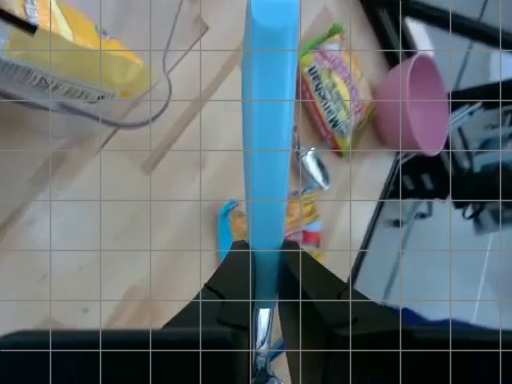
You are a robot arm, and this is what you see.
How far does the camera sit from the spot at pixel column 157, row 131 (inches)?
about 11.6 inches

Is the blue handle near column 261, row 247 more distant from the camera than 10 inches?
no

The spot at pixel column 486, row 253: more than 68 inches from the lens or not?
yes

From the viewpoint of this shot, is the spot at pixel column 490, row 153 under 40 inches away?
no

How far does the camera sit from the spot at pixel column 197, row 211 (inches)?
about 12.7 inches

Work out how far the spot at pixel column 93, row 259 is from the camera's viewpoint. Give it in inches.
about 10.0 inches

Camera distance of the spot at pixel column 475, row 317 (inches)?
about 139.3 inches

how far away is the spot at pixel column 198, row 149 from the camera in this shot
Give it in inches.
about 12.8 inches

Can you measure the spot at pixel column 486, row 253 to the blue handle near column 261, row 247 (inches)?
about 176.3 inches

